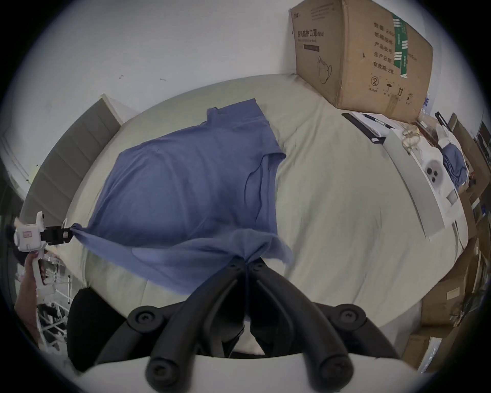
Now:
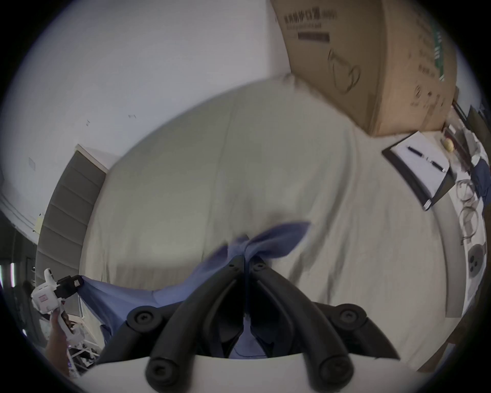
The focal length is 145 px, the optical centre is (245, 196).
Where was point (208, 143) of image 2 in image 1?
[225, 100]
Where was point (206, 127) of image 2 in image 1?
[225, 93]
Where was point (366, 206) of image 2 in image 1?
[320, 129]
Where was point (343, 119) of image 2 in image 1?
[319, 98]
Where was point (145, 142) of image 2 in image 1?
[168, 102]
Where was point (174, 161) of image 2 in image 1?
[197, 108]
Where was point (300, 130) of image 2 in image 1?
[287, 98]
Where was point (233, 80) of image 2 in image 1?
[250, 70]
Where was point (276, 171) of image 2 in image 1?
[267, 111]
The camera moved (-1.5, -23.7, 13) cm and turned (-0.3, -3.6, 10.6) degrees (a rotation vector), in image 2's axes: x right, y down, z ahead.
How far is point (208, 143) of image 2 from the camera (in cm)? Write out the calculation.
Same point in image 1: (225, 100)
Lens distortion: too large to triangulate
Depth by eye ≈ 40.5 cm
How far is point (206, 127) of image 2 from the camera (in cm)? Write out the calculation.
Same point in image 1: (225, 93)
Lens distortion: too large to triangulate
Depth by eye ≈ 46.0 cm
